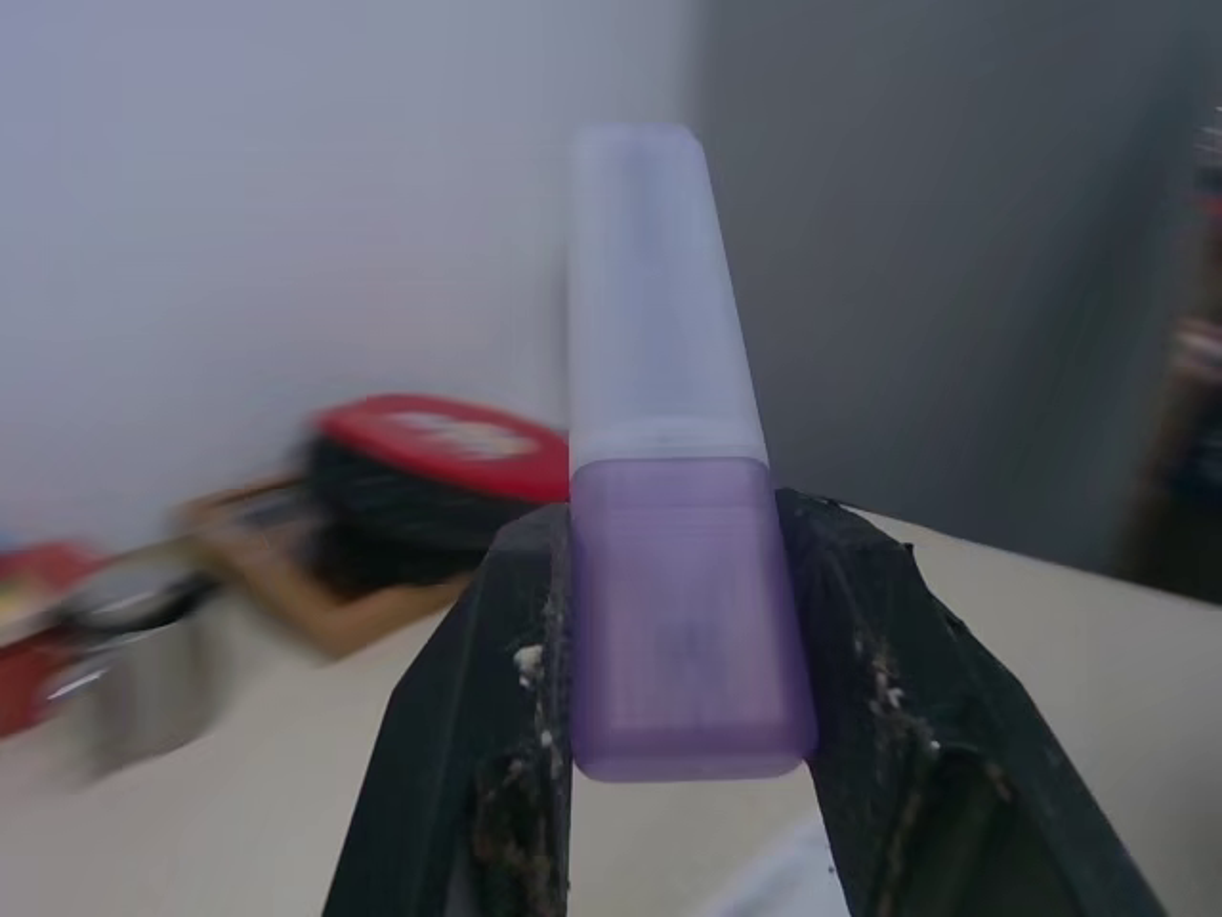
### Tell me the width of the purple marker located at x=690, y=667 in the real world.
~0.026 m

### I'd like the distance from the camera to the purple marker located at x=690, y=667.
~0.082 m

